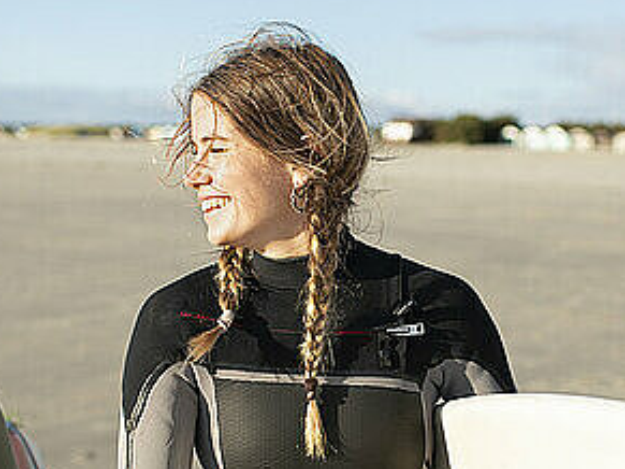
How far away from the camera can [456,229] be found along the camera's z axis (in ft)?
49.9

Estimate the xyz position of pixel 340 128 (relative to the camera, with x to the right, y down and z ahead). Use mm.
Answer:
(44, -165, 1937)

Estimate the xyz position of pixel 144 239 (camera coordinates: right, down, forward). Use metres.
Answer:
(-1.74, 0.06, 13.02)

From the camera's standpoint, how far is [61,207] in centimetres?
1729

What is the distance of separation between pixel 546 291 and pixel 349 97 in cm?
829

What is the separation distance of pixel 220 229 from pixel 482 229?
13432 mm

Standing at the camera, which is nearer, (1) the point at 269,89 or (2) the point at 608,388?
(1) the point at 269,89

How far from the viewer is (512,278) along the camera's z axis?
1066 cm

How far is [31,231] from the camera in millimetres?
13660

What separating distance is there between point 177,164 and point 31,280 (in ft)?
25.7

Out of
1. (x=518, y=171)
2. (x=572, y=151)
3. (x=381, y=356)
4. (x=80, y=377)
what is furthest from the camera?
(x=572, y=151)

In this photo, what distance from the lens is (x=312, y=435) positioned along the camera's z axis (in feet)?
6.18

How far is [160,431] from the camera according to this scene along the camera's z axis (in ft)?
6.24

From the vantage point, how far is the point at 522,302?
371 inches

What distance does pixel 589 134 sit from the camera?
54060 mm

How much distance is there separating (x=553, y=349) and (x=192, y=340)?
5.92 m

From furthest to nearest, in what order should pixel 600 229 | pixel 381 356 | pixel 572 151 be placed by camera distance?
1. pixel 572 151
2. pixel 600 229
3. pixel 381 356

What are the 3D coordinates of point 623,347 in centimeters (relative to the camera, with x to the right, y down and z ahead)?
(194, 70, 772)

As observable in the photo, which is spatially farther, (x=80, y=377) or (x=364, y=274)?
(x=80, y=377)

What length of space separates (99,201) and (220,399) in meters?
17.1

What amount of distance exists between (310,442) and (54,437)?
3.49 m

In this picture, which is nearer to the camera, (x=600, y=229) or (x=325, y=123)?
(x=325, y=123)

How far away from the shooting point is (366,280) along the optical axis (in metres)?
1.97
